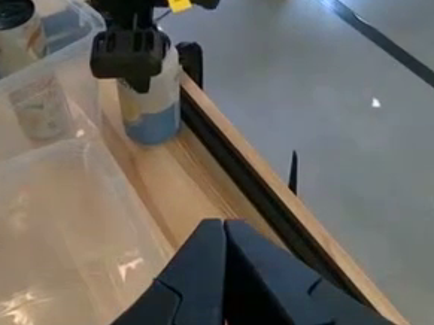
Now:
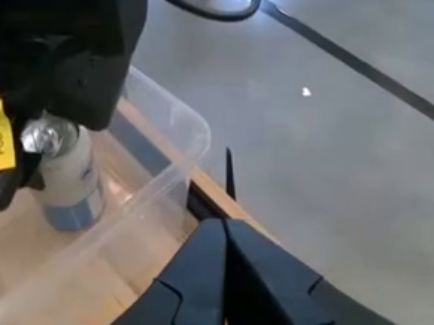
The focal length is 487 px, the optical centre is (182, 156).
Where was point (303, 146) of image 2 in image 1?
[367, 159]
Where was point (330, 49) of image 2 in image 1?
[406, 62]
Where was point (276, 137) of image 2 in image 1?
[340, 146]
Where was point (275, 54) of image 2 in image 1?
[347, 61]
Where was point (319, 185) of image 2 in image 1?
[380, 200]
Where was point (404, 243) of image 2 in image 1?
out of view
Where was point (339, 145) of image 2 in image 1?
[405, 161]
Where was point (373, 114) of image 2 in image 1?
out of view
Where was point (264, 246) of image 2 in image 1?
on the gripper
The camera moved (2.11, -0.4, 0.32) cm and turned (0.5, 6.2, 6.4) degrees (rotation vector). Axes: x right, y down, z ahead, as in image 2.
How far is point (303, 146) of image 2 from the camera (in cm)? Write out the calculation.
Same point in image 1: (367, 159)
Lens distortion: small
Corrected for the turn = (367, 159) rotated by (-0.5, -6.2, -6.4) degrees = (308, 146)
Shift in x = 308 - 303 = 5 px, too small to triangulate
Depth by eye: about 165.1 cm
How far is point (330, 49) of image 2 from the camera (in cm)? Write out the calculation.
Same point in image 1: (406, 62)
Lens distortion: small
Corrected for the turn = (406, 62) rotated by (-0.5, -6.2, -6.4) degrees = (334, 50)
Shift in x = 334 - 330 = 4 px, too small to triangulate
Depth by eye: about 197.5 cm
